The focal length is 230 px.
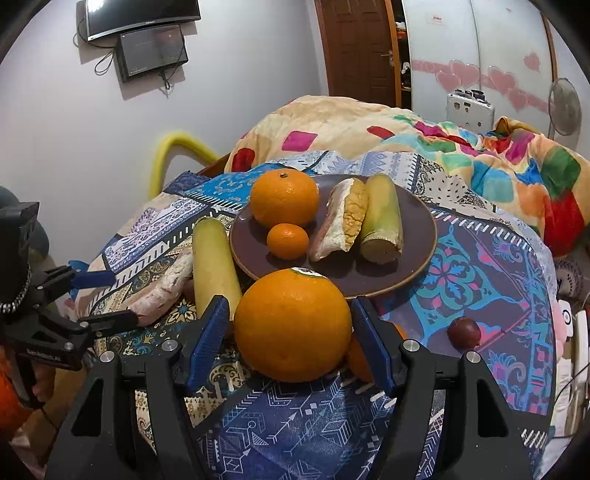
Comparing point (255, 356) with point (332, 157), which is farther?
point (332, 157)

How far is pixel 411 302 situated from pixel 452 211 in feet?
0.48

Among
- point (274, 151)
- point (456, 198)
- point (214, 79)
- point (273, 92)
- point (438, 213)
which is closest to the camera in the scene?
point (438, 213)

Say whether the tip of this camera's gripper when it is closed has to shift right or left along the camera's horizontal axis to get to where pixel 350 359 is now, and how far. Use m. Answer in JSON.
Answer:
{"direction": "right", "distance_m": 0.032}

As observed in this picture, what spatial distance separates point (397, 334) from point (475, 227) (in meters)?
0.20

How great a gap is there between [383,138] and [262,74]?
5.106 feet

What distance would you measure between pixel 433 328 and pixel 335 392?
0.08 metres

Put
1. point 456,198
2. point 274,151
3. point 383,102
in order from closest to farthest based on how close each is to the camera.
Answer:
point 456,198 → point 274,151 → point 383,102

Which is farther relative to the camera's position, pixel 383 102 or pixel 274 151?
pixel 383 102

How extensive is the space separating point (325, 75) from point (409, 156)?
257.4 cm

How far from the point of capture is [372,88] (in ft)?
6.46

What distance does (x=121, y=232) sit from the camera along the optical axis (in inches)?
18.69

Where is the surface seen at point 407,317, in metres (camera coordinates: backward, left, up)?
(-0.138, -0.083, -0.051)

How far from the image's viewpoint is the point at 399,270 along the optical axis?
15.4 cm

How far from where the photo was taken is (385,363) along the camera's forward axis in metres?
0.07

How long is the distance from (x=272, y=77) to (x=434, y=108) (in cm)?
140.3

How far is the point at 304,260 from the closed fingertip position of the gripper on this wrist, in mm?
65

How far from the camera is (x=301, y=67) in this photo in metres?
1.87

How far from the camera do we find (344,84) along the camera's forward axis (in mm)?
2122

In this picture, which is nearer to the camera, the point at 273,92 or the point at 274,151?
the point at 274,151

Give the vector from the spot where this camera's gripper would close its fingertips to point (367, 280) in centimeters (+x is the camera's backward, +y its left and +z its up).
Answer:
(-3.0, -5.7, 1.1)

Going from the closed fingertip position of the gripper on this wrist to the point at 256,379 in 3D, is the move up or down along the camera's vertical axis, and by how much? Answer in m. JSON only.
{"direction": "down", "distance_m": 0.046}

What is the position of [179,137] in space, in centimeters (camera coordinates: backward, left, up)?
(-110.1, 62.2, 61.4)

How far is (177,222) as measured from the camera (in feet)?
0.94

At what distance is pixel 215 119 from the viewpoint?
1301 mm

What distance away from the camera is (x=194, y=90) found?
1.09m

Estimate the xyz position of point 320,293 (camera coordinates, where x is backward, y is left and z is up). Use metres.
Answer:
(-0.102, -0.015, -0.022)
